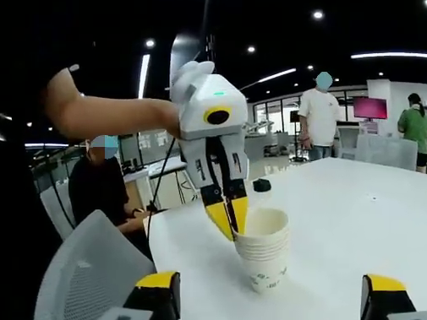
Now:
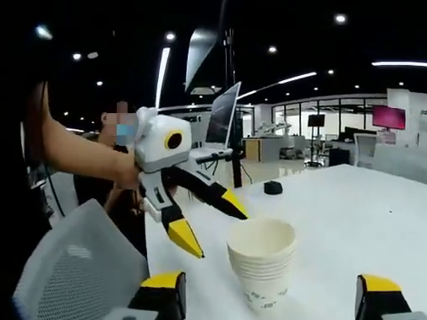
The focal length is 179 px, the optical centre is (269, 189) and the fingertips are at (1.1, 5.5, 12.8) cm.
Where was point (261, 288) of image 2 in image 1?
[264, 268]
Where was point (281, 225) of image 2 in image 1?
[276, 214]
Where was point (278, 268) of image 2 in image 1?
[277, 249]
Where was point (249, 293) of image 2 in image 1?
[255, 275]
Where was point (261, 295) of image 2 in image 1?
[266, 275]
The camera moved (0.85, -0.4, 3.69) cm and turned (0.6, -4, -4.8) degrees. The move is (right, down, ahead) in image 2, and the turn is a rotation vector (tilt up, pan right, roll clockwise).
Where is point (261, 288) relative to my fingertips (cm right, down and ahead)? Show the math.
Match in image 1: (264, 268)
Lens distortion: too large to triangulate
Depth ≈ 16.4 cm
Right of the camera ≈ -0.8 cm
Down from the camera ≈ 10.2 cm
Offset = (right, down, depth) − fingertips = (-0.8, 10.2, 16.4) − (1.1, 5.5, 12.8) = (-1.9, 4.7, 3.6) cm
If I closed now, would that point be between the fingertips? no
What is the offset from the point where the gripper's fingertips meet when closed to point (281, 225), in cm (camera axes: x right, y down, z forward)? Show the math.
Match in image 1: (276, 214)
Lens distortion: small
Corrected for the turn = (276, 214) rotated by (-0.6, 4, 4.8) degrees = (286, 217)
Disparity in y = 217 − 225 = -8 px, too small to triangulate
Depth ≈ 20.7 cm
Right of the camera = (x − centre x) × depth / focal length = (281 − 269) × 20.7 / 179 = 1.4 cm
Down from the camera = (y − centre y) × depth / focal length = (225 − 189) × 20.7 / 179 = 4.2 cm
Offset = (right, down, depth) − fingertips = (1.4, 4.2, 20.7) − (1.1, 5.5, 12.8) = (0.3, -1.3, 7.9) cm
If I closed now, would that point be between the fingertips? no
